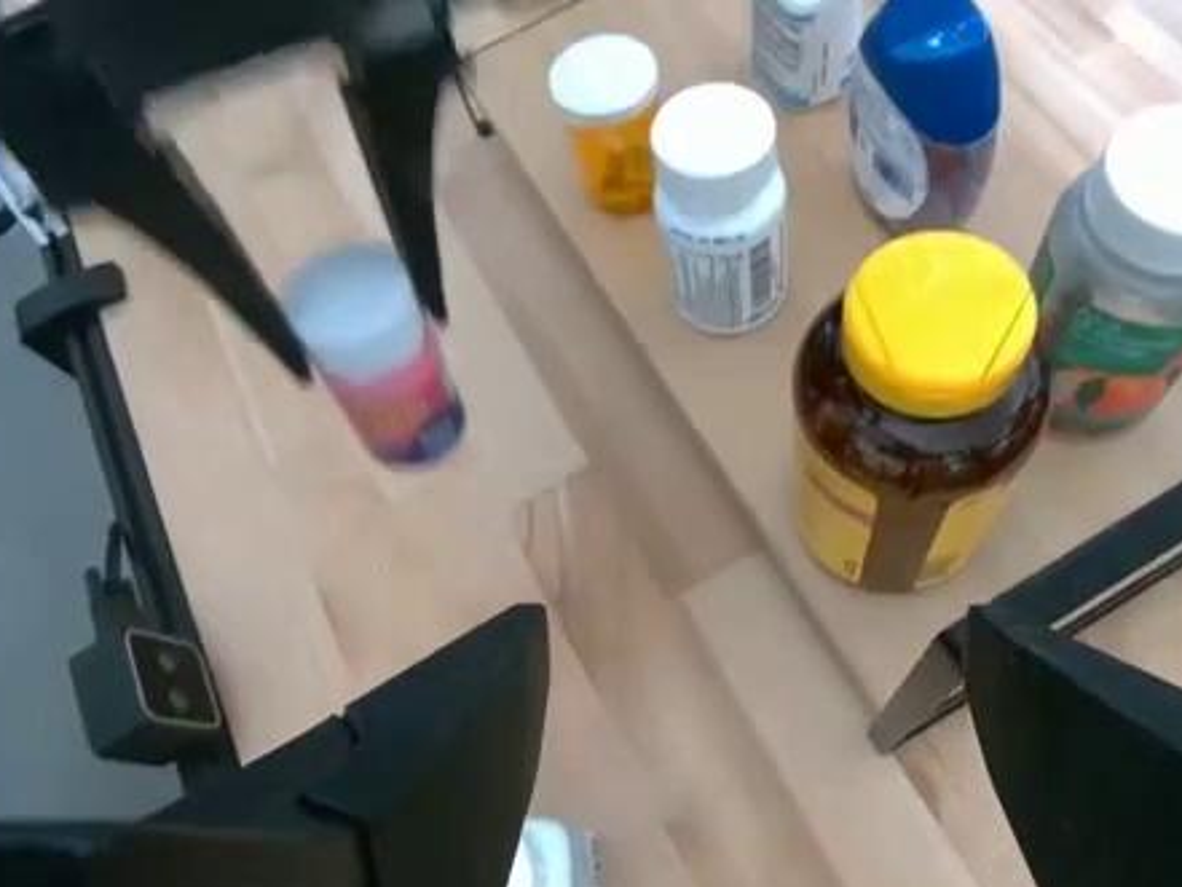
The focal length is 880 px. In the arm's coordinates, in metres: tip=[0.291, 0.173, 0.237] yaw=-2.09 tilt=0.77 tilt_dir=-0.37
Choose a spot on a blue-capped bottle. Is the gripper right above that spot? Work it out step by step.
Blue-capped bottle: at (928, 103)
Spot straight below the gripper: (809, 791)
Error right in the picture ~ 0.057 m
Error up in the picture ~ 0.226 m
Picture right, in the arm's axes = (cos(yaw), sin(yaw)) = (cos(-2.09), sin(-2.09)) = (-0.496, -0.868)
Picture up, in the arm's axes = (-sin(yaw), cos(yaw)) = (0.868, -0.496)
Move = error right * picture right + error up * picture up = 0.057 * (-0.496, -0.868) + 0.226 * (0.868, -0.496) = (0.168, -0.162) m
Goal = tip + move = (0.291, 0.173) + (0.168, -0.162) = (0.459, 0.011) m
Length of the move = sqrt(0.168**2 + (-0.162)**2) = 0.233 m
Lined up (within 0.02 m)? 0.233 >= 0.02, so no
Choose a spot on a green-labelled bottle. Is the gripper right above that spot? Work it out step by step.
Green-labelled bottle: at (1164, 269)
Spot straight below the gripper: (809, 791)
Error right in the picture ~ 0.111 m
Error up in the picture ~ 0.132 m
Picture right, in the arm's axes = (cos(yaw), sin(yaw)) = (cos(-2.09), sin(-2.09)) = (-0.496, -0.868)
Picture up, in the arm's axes = (-sin(yaw), cos(yaw)) = (0.868, -0.496)
Move = error right * picture right + error up * picture up = 0.111 * (-0.496, -0.868) + 0.132 * (0.868, -0.496) = (0.060, -0.162) m
Goal = tip + move = (0.291, 0.173) + (0.060, -0.162) = (0.351, 0.011) m
Length of the move = sqrt(0.060**2 + (-0.162)**2) = 0.173 m
Lined up (within 0.02 m)? 0.173 >= 0.02, so no
